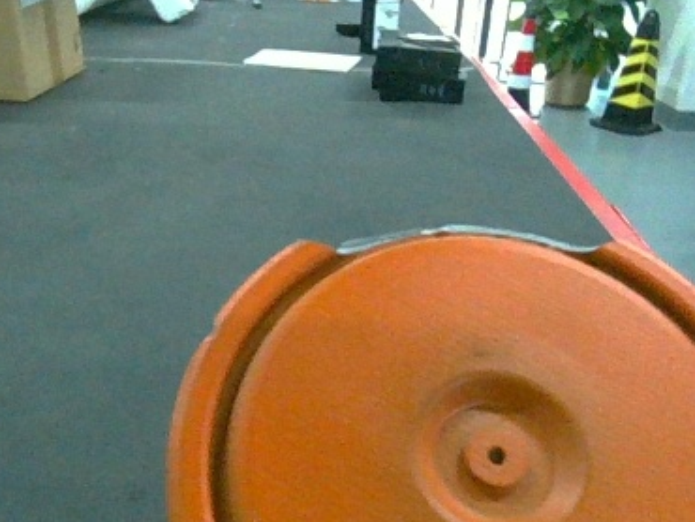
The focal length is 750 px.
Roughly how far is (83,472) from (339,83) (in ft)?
3.488

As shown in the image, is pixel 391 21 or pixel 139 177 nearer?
pixel 139 177

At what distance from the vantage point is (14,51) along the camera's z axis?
112.6 cm

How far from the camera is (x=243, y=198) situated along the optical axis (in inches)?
33.56

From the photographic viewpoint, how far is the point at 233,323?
0.069m

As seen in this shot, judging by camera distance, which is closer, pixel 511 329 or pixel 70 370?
pixel 511 329

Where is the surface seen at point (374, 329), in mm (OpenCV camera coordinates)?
(2, 6, 68)

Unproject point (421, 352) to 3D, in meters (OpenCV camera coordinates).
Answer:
(0.007, 0.008, 0.068)

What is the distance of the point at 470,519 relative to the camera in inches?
2.59

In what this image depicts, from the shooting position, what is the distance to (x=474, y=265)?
0.071 meters

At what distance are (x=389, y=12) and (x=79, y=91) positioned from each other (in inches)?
26.84

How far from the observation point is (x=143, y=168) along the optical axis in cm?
91.7

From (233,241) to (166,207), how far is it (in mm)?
113

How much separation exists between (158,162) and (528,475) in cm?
92.1

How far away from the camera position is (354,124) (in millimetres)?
1134

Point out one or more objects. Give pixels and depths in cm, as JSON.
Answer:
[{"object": "round orange cap", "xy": [502, 513], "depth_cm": 6.6}]

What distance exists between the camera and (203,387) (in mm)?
68

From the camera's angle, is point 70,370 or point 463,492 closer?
point 463,492
